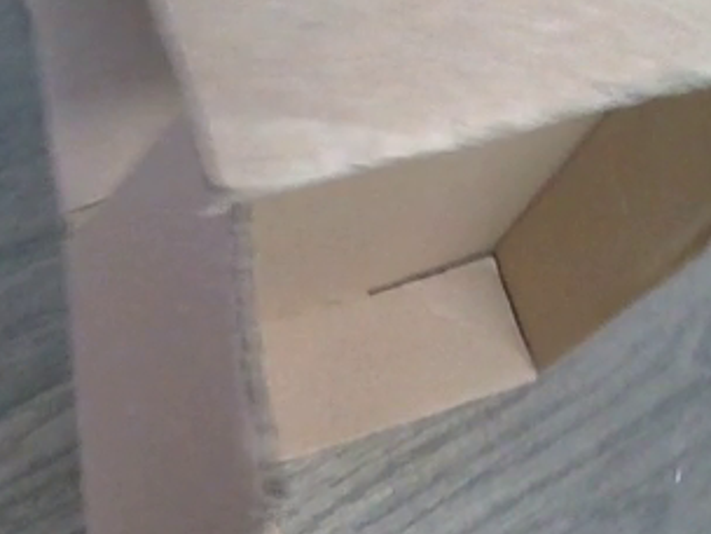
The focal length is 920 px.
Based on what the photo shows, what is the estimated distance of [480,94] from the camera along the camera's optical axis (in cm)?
8.0

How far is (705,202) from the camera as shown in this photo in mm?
280

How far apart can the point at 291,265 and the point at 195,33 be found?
0.871 ft

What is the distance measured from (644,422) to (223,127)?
1.254 ft

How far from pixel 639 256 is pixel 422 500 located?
0.452 feet

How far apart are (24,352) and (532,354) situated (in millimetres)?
224

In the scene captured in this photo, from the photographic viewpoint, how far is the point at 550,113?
0.081 metres

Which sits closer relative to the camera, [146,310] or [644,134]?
[146,310]

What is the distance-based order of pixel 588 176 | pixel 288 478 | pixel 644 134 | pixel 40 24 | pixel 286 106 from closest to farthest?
pixel 286 106 → pixel 40 24 → pixel 644 134 → pixel 588 176 → pixel 288 478

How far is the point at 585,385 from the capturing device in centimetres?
42.2

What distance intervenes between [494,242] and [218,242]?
1.154 feet

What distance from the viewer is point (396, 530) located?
37.8 cm

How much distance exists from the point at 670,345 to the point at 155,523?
0.386 metres

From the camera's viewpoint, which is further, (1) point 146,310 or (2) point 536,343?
(2) point 536,343

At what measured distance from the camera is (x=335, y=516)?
375mm

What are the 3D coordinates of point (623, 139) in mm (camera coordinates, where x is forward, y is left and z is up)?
(311, -85, 40)

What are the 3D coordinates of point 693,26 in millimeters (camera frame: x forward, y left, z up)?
(88, -30, 21)

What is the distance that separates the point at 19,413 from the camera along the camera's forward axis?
0.365 m

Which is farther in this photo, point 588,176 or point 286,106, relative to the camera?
point 588,176

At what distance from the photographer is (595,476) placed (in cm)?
40.6

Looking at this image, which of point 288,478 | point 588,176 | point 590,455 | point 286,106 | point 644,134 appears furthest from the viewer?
point 590,455

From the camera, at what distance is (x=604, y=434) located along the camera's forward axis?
16.32 inches

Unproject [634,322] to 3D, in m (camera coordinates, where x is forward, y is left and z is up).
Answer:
(0.441, -0.128, -0.027)
